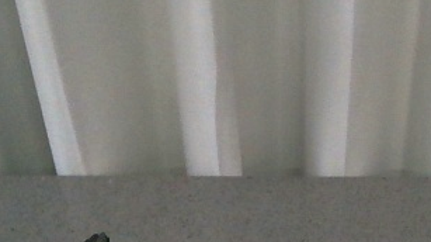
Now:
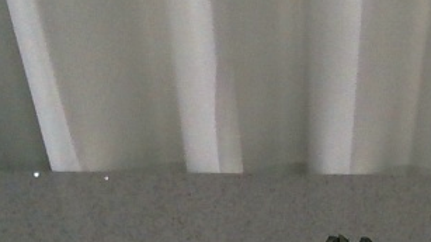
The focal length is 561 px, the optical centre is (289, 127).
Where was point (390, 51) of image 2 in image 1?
[382, 57]
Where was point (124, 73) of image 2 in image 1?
[128, 80]
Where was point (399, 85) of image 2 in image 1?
[391, 90]
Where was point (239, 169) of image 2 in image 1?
[238, 172]
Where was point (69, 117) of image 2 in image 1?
[75, 122]
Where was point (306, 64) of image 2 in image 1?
[302, 70]
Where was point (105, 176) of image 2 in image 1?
[110, 179]
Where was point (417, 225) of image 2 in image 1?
[409, 223]
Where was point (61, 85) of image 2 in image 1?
[68, 90]
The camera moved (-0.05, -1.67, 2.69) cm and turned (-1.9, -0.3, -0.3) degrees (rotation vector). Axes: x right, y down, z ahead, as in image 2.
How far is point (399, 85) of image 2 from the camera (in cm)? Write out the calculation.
In image 1: (391, 90)
Lens distortion: small
Corrected for the turn = (391, 90) rotated by (1.9, 0.3, 0.3) degrees = (395, 72)
Shift in y = 72 − 85 = -13 px
Pixels from centre = 72 − 127 = -55 px
Depth = (focal length × move down − pixels from centre × move ahead) / shift = (561 × (-1.67) − (-55) × 2.69) / (-13) = (-936.87 − (-147.95)) / (-13) = -788.92 / (-13) = 60.7 cm
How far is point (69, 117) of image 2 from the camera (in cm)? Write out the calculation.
In image 1: (75, 122)
Lens distortion: small
Corrected for the turn = (75, 122) rotated by (1.9, 0.3, 0.3) degrees = (78, 102)
Shift in y = 102 − 117 = -15 px
Pixels from centre = 102 − 127 = -25 px
Depth = (focal length × move down − pixels from centre × move ahead) / shift = (561 × (-1.67) − (-25) × 2.69) / (-15) = (-936.87 − (-67.25)) / (-15) = -869.62 / (-15) = 58.0 cm
